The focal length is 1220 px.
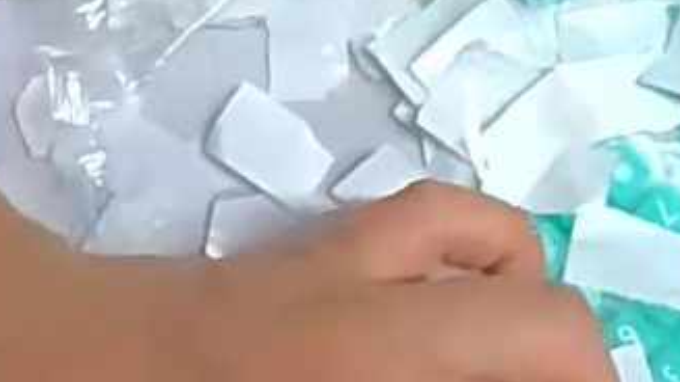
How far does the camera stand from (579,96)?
297 mm

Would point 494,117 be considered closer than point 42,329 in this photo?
No

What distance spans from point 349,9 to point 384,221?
9.4 centimetres

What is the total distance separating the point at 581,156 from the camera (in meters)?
0.290

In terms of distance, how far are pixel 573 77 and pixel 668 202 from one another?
0.127 feet

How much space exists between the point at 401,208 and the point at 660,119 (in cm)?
9.3

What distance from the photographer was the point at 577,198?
0.925ft

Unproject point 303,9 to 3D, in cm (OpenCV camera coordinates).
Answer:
(-0.9, -4.7, 31.4)

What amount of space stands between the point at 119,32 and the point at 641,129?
5.29 inches

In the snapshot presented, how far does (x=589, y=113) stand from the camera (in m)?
0.297

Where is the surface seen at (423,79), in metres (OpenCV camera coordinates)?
(0.021, -0.027, 0.297)

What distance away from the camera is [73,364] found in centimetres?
20.1

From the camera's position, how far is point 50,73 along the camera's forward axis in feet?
1.011

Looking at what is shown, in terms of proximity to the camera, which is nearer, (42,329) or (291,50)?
(42,329)

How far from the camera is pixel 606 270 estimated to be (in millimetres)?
276

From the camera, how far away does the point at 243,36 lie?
31.3 centimetres

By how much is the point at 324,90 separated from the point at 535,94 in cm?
5.4

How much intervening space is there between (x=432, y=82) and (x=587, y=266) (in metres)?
0.059

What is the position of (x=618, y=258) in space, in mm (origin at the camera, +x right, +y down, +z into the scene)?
(64, 15, 277)

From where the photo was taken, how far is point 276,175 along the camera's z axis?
301mm

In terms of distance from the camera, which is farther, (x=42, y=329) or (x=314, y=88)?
(x=314, y=88)
